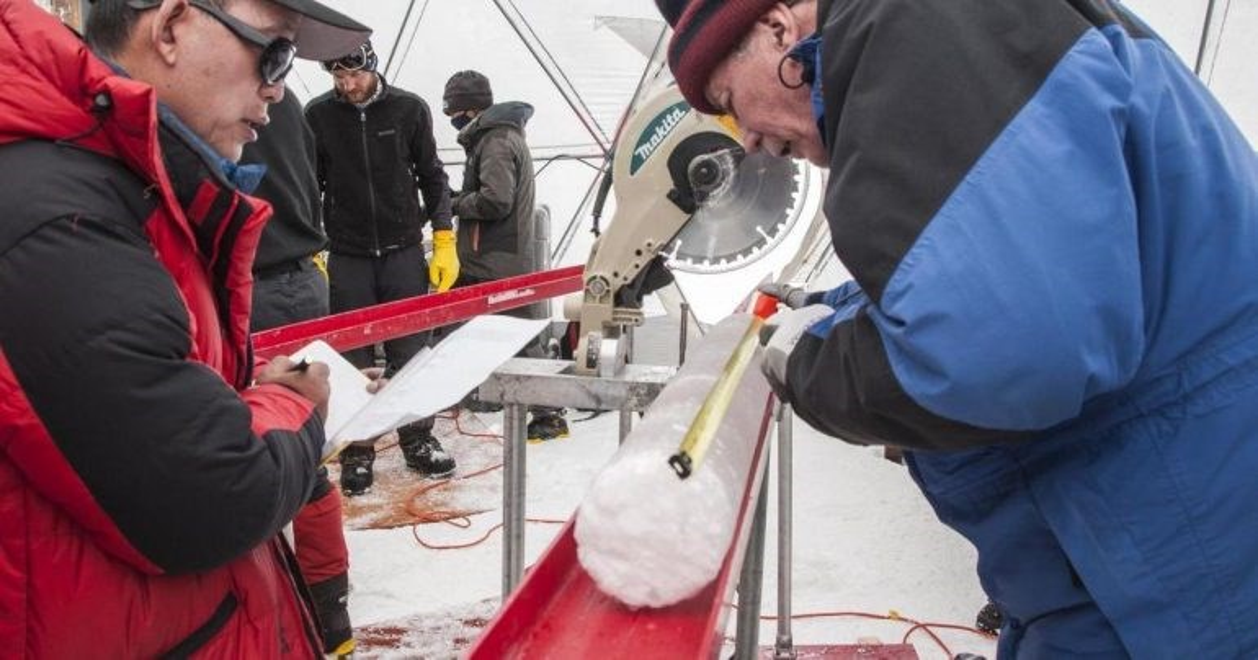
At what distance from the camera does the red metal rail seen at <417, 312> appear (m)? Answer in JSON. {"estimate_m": 4.12}
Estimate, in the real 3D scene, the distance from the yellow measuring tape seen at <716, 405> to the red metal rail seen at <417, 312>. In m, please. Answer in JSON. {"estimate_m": 2.23}
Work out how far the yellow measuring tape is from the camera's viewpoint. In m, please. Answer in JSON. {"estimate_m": 2.07}
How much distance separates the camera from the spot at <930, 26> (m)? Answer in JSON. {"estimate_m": 1.77}
